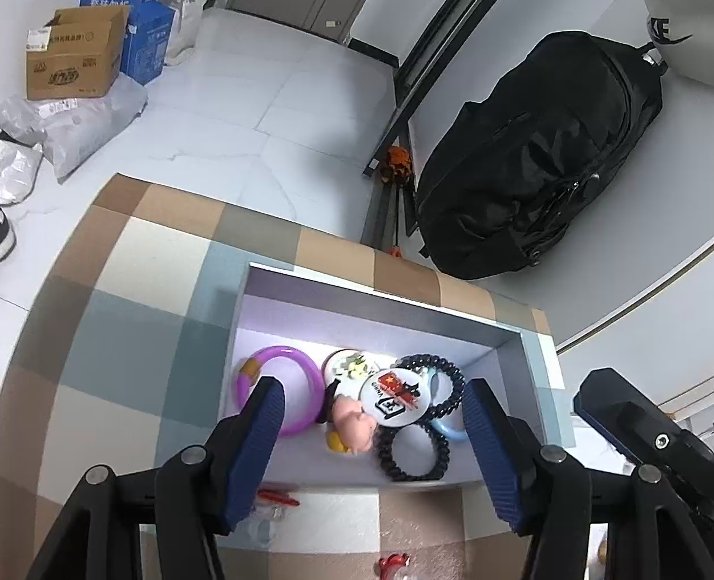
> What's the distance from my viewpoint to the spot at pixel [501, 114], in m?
About 0.433 metres from the camera.
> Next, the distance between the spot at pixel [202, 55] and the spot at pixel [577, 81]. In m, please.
About 1.457 metres apart.
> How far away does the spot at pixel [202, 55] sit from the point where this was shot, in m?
1.152 metres or so.
